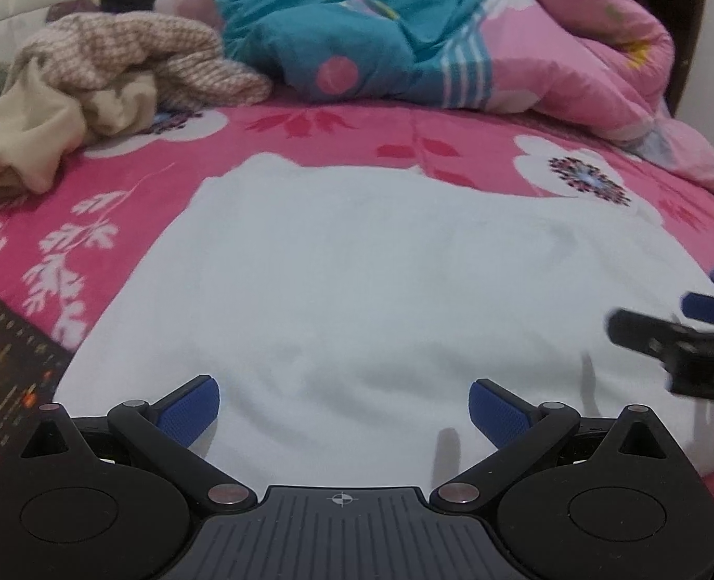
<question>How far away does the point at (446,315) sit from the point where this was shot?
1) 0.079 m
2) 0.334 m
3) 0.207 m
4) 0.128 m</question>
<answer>3) 0.207 m</answer>
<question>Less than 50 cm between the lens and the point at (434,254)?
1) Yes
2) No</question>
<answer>1) Yes</answer>
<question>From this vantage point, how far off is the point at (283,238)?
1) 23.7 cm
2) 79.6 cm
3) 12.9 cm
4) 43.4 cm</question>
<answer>1) 23.7 cm</answer>
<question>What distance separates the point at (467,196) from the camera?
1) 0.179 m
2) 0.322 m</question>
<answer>2) 0.322 m</answer>
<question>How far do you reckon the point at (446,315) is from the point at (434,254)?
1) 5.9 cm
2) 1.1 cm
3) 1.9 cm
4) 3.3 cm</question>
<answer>1) 5.9 cm</answer>
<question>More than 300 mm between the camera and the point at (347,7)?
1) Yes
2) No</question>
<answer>1) Yes</answer>
